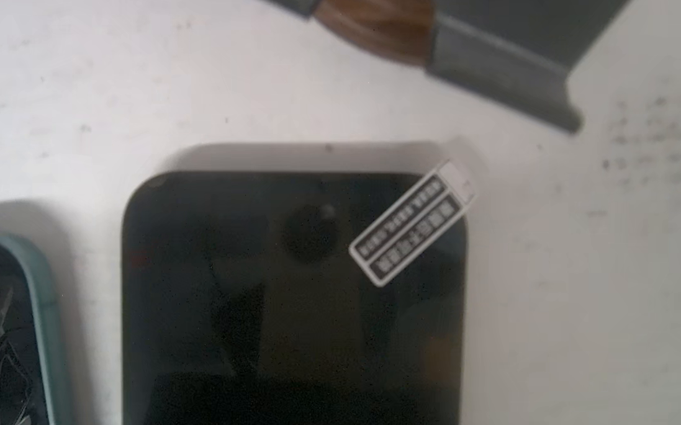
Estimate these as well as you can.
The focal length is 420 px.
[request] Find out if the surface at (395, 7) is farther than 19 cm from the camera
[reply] No.
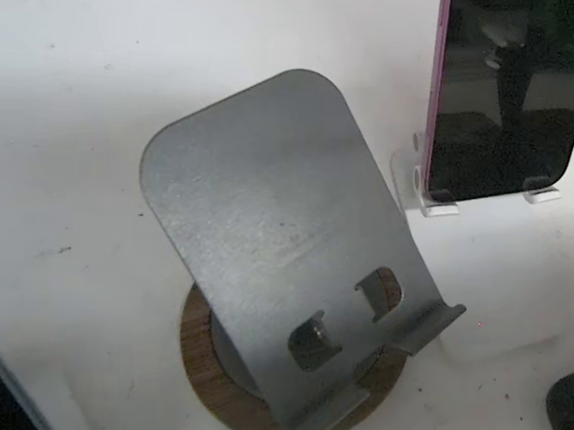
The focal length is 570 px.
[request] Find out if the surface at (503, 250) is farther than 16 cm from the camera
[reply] Yes.
